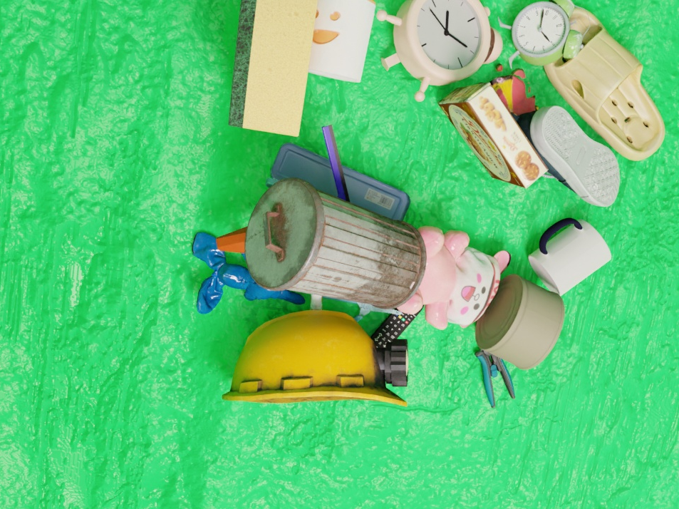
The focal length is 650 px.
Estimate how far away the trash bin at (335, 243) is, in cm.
80.2
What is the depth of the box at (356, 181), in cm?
92.3
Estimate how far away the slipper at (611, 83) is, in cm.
96.6
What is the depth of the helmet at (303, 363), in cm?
91.7
